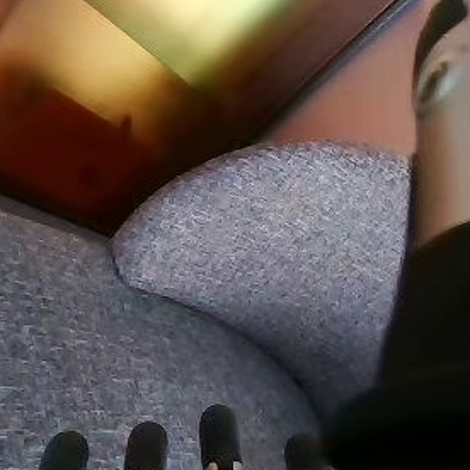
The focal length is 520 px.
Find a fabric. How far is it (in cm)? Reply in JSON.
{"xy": [280, 240], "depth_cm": 64.2}
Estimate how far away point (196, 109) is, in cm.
109.7
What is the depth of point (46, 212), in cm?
121.5
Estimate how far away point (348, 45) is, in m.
1.039
